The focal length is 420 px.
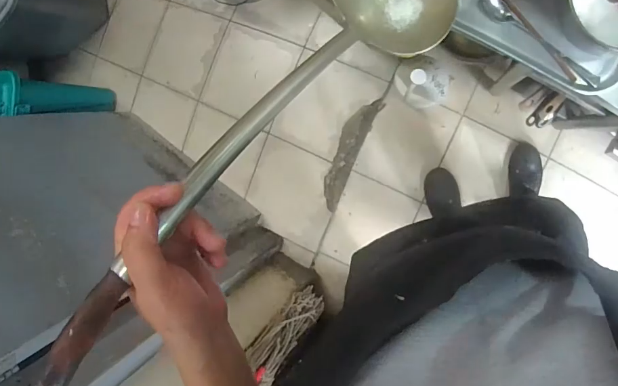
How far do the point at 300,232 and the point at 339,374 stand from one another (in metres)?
1.13

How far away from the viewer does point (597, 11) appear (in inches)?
15.76

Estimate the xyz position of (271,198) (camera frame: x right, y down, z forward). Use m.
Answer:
(-0.127, 0.019, 1.426)

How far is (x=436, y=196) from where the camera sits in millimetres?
1248

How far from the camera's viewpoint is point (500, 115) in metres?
1.13

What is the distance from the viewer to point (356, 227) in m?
1.34

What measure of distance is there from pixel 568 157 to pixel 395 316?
3.604 feet

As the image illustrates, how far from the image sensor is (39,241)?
2.337ft

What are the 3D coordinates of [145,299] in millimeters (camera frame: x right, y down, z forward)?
(-116, 71, 268)

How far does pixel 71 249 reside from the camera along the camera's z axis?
74.7cm

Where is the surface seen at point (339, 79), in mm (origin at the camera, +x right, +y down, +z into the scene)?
(88, -361, 1295)

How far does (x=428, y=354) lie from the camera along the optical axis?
0.826 feet

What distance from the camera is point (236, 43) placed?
1362 millimetres

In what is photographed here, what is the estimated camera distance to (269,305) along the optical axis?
1.12 m
